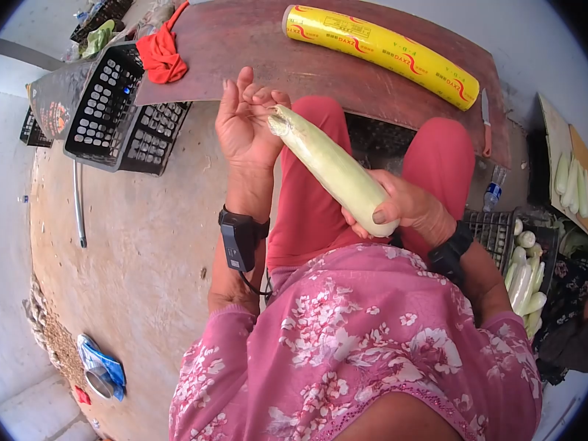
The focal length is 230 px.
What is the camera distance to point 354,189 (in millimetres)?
235

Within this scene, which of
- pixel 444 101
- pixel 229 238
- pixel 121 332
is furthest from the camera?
pixel 121 332

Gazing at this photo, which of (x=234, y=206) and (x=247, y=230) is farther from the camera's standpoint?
(x=234, y=206)

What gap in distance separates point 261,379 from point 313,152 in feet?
0.71

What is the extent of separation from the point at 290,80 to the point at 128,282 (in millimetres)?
1024

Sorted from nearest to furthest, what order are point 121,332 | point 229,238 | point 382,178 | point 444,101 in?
point 229,238
point 382,178
point 444,101
point 121,332

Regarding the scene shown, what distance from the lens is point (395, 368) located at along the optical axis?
0.416 ft

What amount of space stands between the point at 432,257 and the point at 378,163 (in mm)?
495

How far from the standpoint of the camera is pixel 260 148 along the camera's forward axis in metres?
0.25

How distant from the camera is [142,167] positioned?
0.63 m

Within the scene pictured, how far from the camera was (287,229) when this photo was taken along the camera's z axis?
39.4cm

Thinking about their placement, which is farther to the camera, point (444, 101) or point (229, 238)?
point (444, 101)

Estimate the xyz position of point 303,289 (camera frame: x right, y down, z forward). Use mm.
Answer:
(12, 82, 262)

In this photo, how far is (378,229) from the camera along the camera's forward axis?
263 millimetres

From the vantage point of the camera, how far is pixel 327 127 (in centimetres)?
32.7

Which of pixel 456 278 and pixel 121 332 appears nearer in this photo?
pixel 456 278

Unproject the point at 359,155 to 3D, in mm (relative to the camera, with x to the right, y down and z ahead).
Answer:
(207, -206, 676)

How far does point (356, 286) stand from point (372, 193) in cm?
10.7

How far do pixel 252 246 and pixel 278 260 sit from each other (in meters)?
0.16

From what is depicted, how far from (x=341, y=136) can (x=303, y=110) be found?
0.244 feet

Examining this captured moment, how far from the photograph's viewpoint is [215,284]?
0.30 metres

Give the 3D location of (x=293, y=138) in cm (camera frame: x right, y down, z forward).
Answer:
(-0.1, -8.4, 22.2)

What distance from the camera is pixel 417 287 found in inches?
8.92
